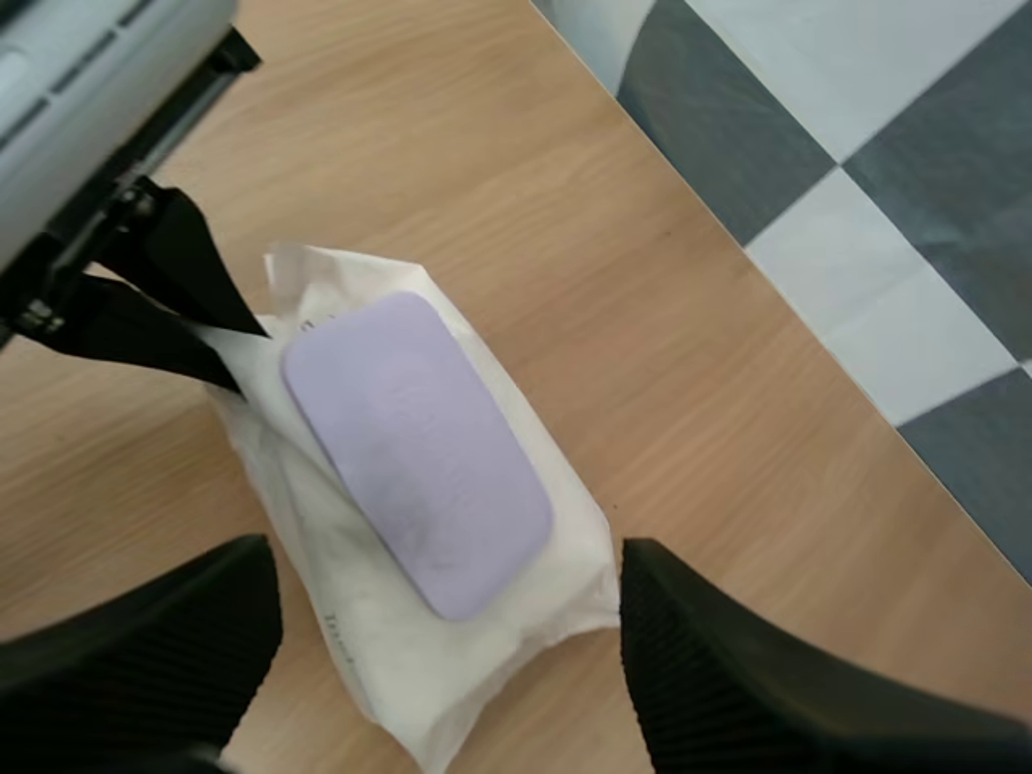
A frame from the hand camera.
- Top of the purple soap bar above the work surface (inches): 4.3
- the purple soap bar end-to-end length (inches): 4.3
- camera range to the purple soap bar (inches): 8.4
